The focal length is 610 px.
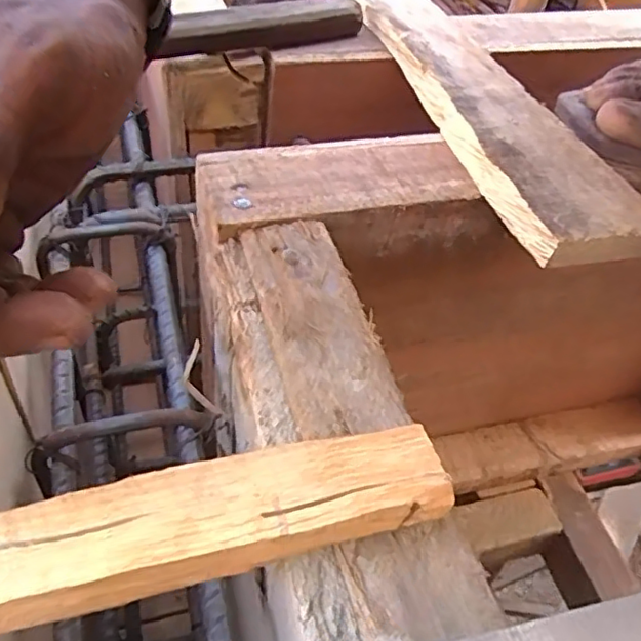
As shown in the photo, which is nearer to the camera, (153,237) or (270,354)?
(270,354)

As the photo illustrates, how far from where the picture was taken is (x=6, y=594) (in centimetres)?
15.5

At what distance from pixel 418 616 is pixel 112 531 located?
9.2 cm

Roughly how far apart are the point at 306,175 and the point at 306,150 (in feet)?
0.090

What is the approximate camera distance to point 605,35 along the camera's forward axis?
0.513 meters

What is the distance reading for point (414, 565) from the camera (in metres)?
0.190

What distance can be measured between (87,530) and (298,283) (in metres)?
0.139

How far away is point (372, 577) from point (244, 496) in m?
0.047

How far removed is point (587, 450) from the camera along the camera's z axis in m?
0.682

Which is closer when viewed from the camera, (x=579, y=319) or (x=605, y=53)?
(x=605, y=53)

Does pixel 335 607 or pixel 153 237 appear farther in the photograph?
pixel 153 237

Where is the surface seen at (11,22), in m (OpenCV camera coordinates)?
(-0.078, -0.076, 0.152)

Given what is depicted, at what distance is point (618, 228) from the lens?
11.64 inches

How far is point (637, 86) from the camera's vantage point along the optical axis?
38.2 centimetres

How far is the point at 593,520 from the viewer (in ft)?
2.151

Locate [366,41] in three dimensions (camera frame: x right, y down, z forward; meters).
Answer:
(0.034, -0.208, 0.460)

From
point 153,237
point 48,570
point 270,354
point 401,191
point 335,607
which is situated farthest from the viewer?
point 153,237

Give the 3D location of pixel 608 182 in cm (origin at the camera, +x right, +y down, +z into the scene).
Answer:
(14.7, -7.1, 32.2)

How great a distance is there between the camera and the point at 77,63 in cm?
15.9

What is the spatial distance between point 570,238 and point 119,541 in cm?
23.2

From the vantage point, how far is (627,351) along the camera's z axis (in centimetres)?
64.8

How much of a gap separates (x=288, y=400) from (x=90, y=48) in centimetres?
13.5

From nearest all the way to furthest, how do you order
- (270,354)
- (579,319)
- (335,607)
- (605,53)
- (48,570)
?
(48,570)
(335,607)
(270,354)
(605,53)
(579,319)
